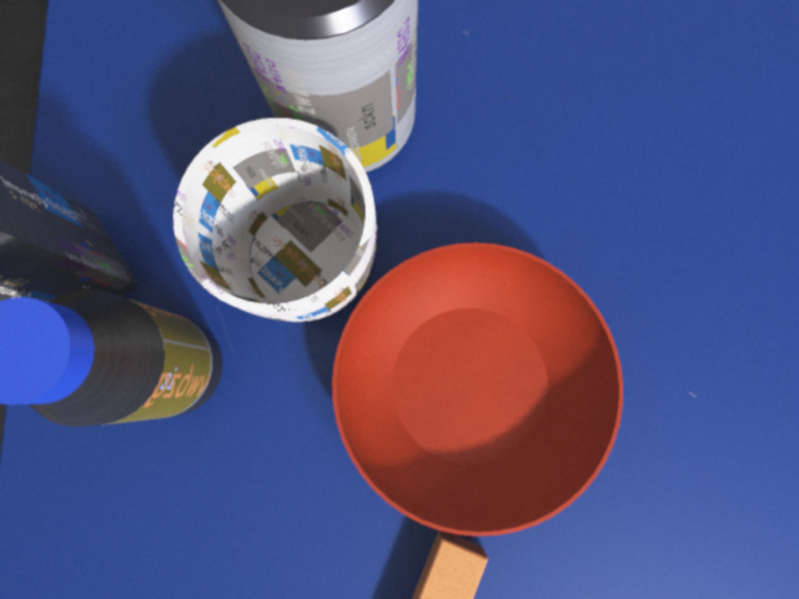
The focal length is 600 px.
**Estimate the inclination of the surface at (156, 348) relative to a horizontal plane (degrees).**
Roughly 89 deg.

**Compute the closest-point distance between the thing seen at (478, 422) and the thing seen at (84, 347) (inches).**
Roughly 2 inches.

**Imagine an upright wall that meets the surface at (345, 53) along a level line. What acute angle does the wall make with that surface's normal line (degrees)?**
Roughly 90 deg.

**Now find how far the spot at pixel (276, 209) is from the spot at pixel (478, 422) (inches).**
Roughly 5 inches.

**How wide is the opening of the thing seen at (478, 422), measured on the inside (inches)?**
Roughly 5 inches.

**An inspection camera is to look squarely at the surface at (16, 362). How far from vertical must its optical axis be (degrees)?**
Roughly 0 deg.

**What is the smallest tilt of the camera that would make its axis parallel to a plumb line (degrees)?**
Roughly 9 deg.

